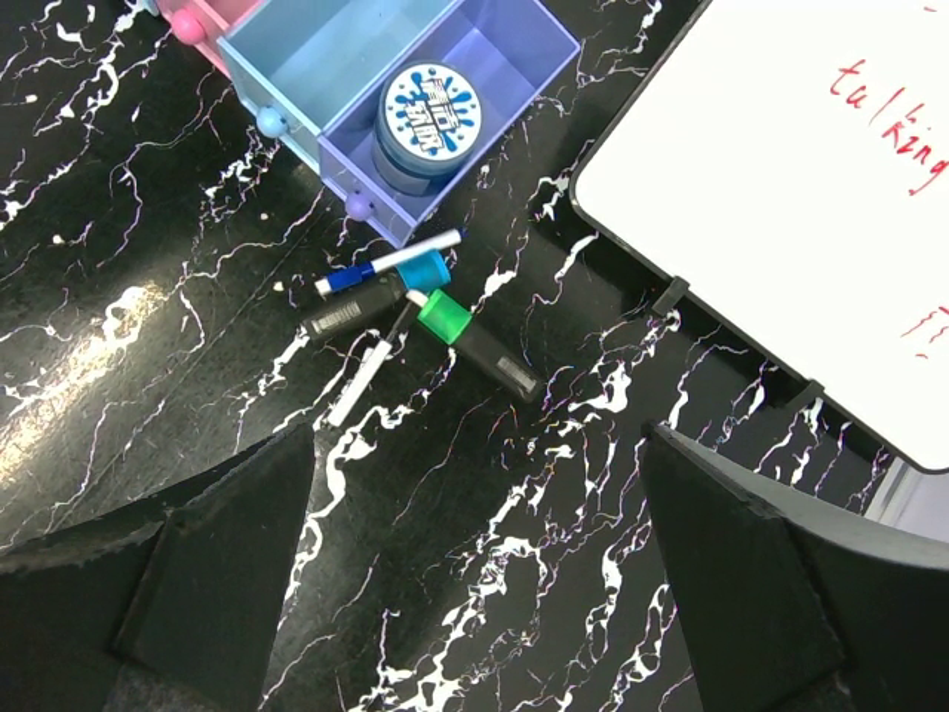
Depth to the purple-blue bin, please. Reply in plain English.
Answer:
The purple-blue bin lies at roughly 42.0 cm from the camera.
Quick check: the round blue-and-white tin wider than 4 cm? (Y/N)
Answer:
Y
